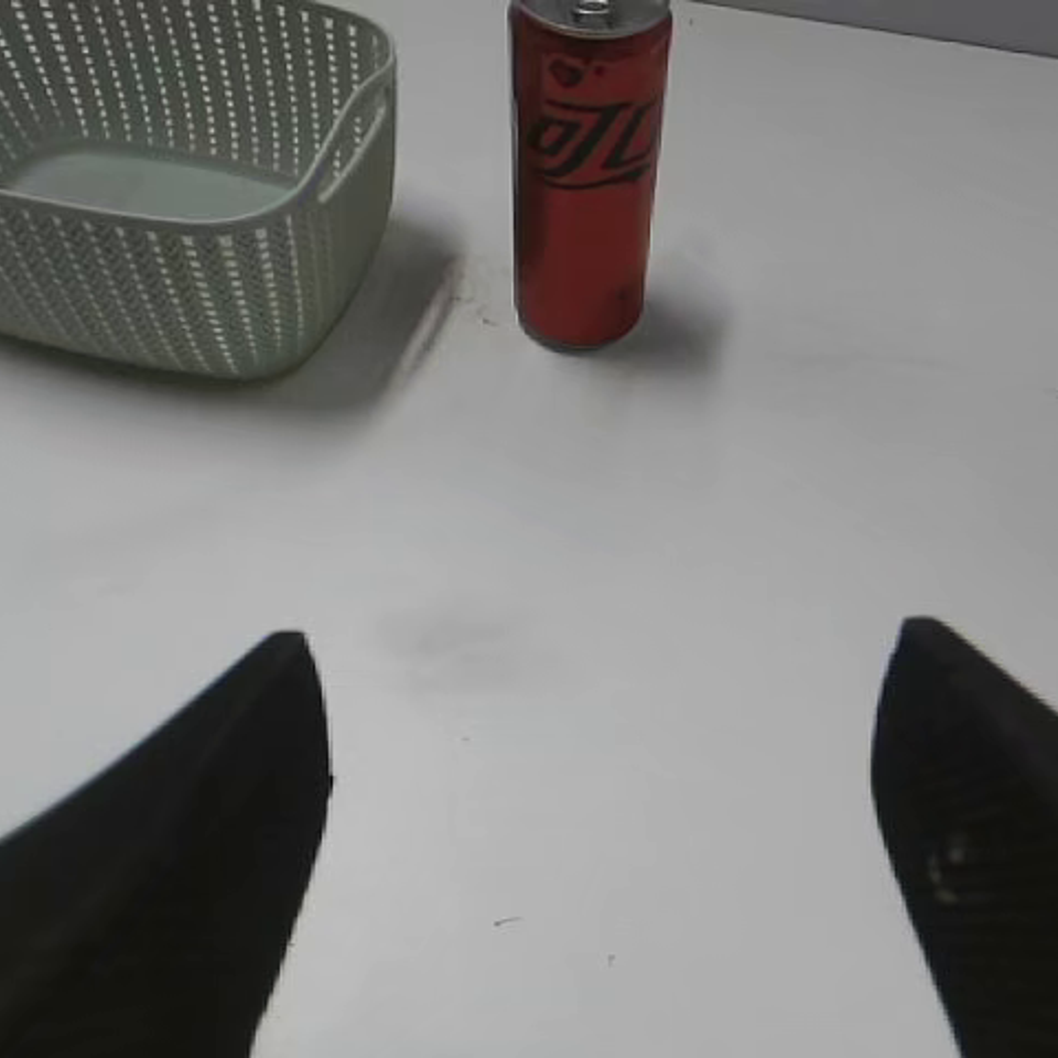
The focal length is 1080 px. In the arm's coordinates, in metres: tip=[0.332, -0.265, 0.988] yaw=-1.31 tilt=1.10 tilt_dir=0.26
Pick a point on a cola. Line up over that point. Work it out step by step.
Cola: at (591, 173)
Where the gripper would land: below the picture
Gap right in the picture ≈ -0.001 m
Gap up in the picture ≈ 0.267 m
Picture right, in the arm's axes = (cos(yaw), sin(yaw)) = (cos(-1.31), sin(-1.31)) = (0.258, -0.966)
Picture up, in the arm's axes = (-sin(yaw), cos(yaw)) = (0.966, 0.258)
Move = gap right * picture right + gap up * picture up = -0.001 * (0.258, -0.966) + 0.267 * (0.966, 0.258) = (0.258, 0.070) m
Goal = tip + move = (0.332, -0.265) + (0.258, 0.070) = (0.590, -0.195) m
Length of the move = sqrt(0.258^2 + 0.070^2) = 0.267 m
Already lined up (within 0.02 m)? 0.267 >= 0.02, so no
